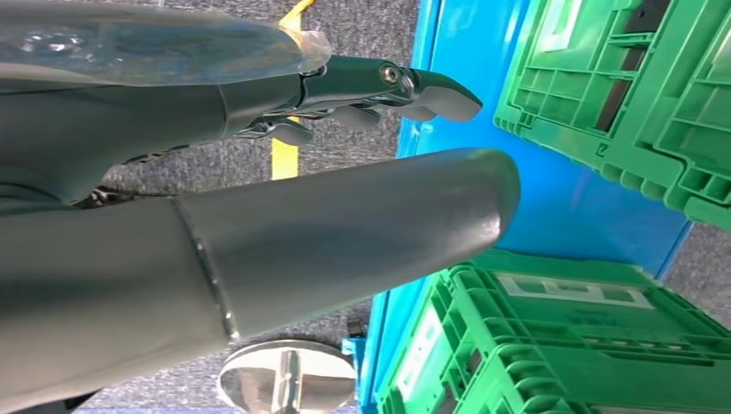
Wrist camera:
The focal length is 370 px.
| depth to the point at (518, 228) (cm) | 52.1 |
